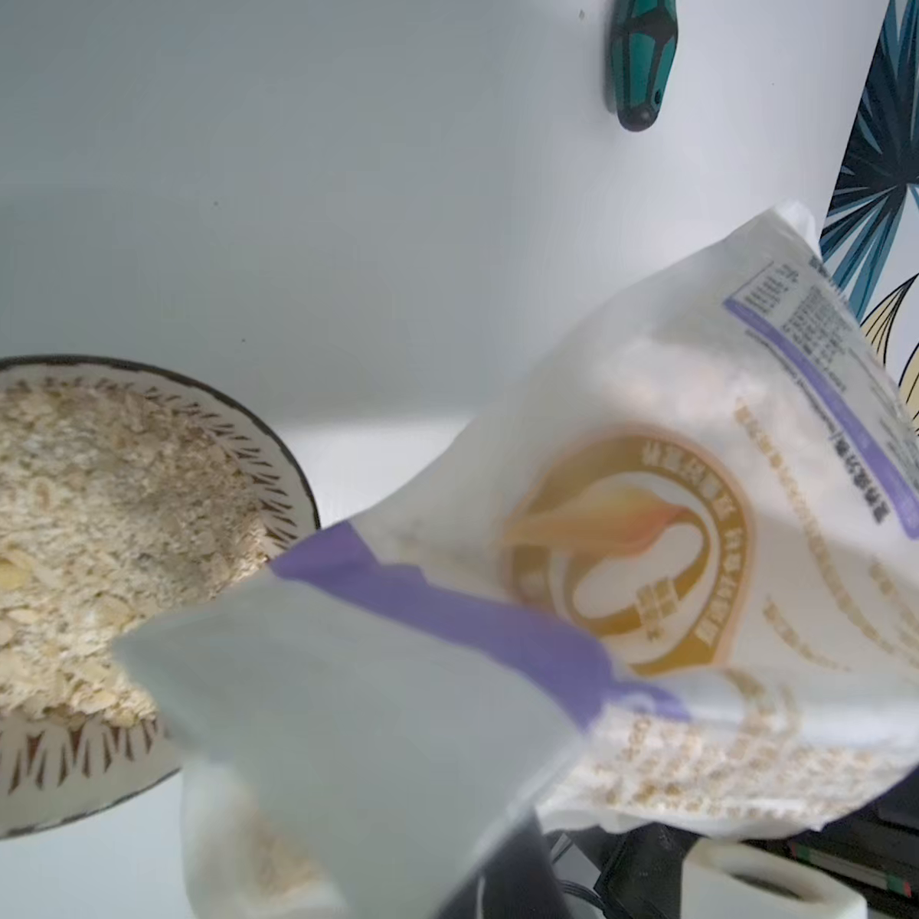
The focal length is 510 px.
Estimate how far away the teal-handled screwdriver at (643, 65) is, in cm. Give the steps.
Real span ≈ 2.8 cm
Edge pixels: (610, 65), (671, 65)
Apparent span = 671 - 610 = 61 px
Distance from the camera = focal length · real span / apparent span = 510 · 2.8 / 61 = 23.4 cm
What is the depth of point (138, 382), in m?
0.124
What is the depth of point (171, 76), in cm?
14.8
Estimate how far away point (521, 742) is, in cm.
7.7
